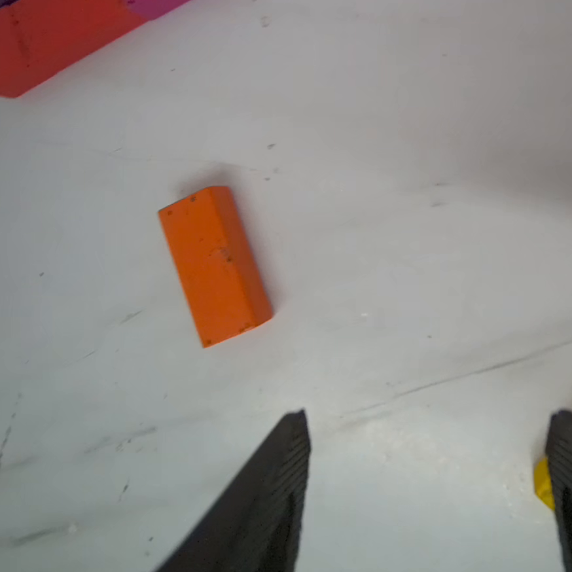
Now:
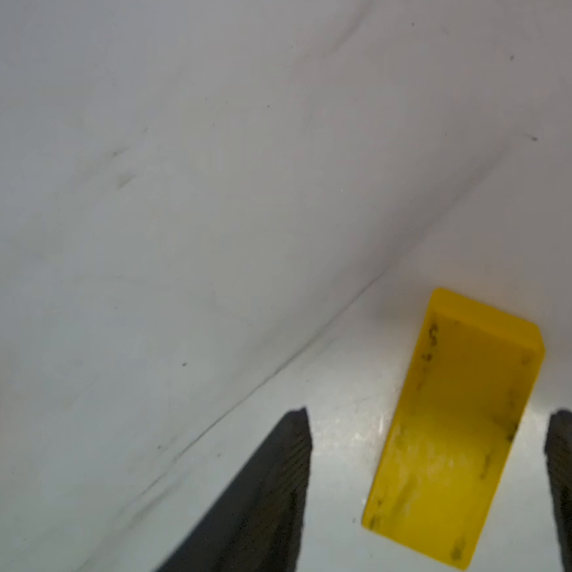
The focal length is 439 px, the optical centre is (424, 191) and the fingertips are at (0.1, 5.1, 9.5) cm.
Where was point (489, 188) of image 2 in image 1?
out of view
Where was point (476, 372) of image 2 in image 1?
out of view
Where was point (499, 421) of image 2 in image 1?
out of view
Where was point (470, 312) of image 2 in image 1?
out of view
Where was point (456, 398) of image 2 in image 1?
out of view
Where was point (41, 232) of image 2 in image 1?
[362, 212]
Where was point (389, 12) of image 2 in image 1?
out of view
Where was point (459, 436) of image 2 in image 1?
out of view
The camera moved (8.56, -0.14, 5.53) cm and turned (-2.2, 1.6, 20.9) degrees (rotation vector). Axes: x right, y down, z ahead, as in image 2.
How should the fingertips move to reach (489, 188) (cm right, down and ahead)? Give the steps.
Same point in image 1: out of view, so can't triangulate
Depth ≈ 11.3 cm
Right of the camera = (x - centre x) * depth / focal length = (489 - 424) * 11.3 / 439 = 1.7 cm
Down from the camera = (y - centre y) * depth / focal length = (188 - 191) * 11.3 / 439 = -0.1 cm
Offset = (right, down, depth) - fingertips = (1.7, -0.1, 11.3) - (0.1, 5.1, 9.5) = (1.6, -5.2, 1.8) cm
Between the fingers? no
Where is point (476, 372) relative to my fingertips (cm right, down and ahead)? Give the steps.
Same point in image 1: out of view, so can't triangulate
Depth ≈ 10.5 cm
Right of the camera ≈ 1.2 cm
Down from the camera ≈ 4.0 cm
Offset = (right, down, depth) - fingertips = (1.2, 4.0, 10.5) - (0.1, 5.1, 9.5) = (1.1, -1.1, 1.0) cm
Between the fingers? maybe
